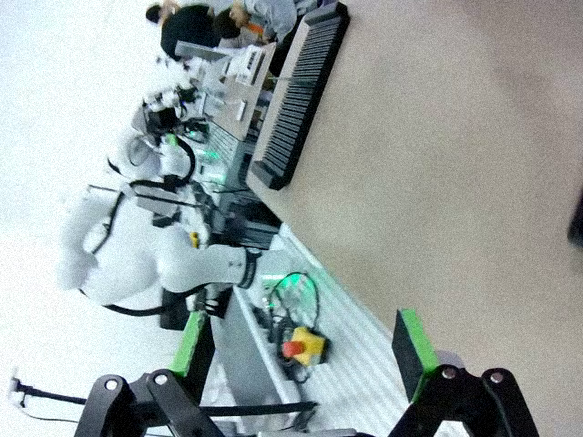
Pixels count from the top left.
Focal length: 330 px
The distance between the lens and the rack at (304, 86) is 75.1 cm.
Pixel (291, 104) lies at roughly 80.1 cm from the camera.
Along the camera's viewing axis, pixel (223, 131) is 230.2 cm out.
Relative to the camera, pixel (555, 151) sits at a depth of 25.0 cm.
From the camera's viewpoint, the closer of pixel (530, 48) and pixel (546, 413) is pixel (546, 413).
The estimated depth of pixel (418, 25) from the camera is 45.5 cm.
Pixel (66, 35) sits 312.7 cm from the camera.
